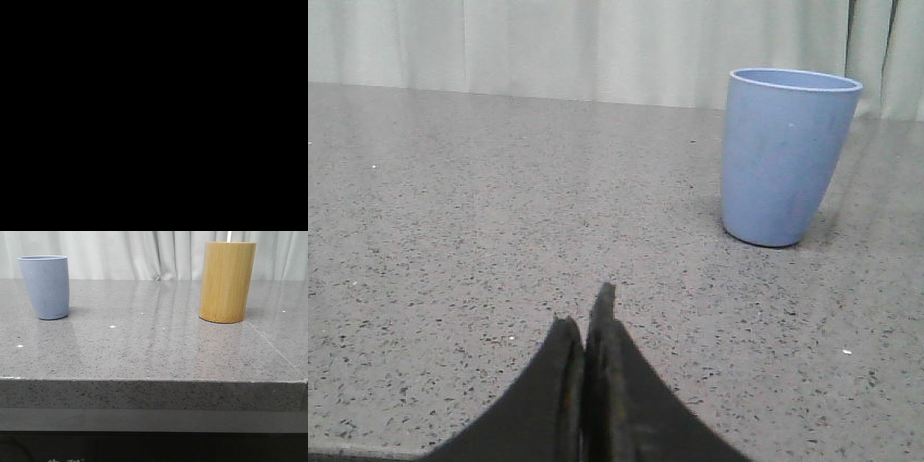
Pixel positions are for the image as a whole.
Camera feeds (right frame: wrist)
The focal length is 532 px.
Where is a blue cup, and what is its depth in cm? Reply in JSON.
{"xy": [788, 158], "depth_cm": 32.0}
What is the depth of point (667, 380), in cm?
24.1
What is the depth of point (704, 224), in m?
0.39
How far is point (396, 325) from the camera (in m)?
0.26
